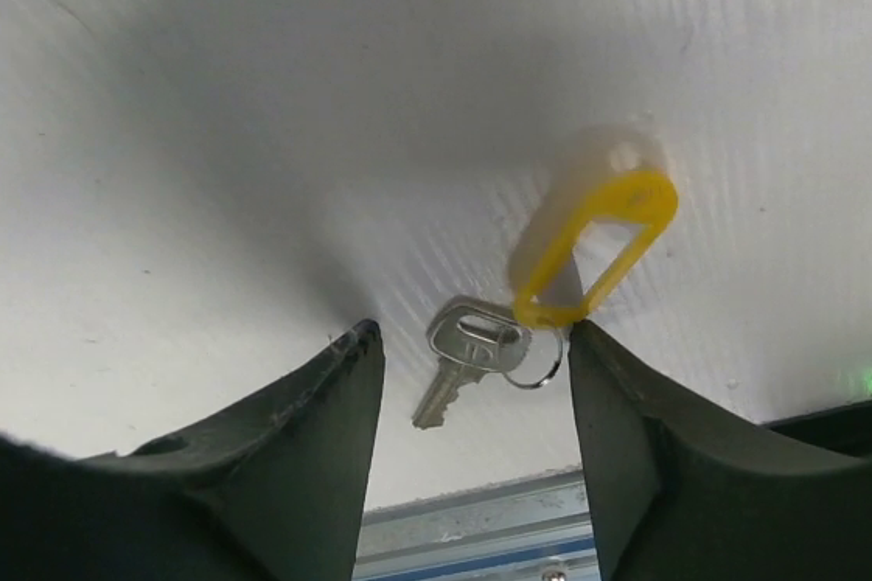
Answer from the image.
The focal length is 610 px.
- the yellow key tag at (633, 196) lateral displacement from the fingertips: Right by 3.2 centimetres
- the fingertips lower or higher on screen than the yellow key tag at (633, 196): Lower
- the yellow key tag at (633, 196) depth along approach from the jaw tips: 0.8 centimetres
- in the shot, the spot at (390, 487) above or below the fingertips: Below
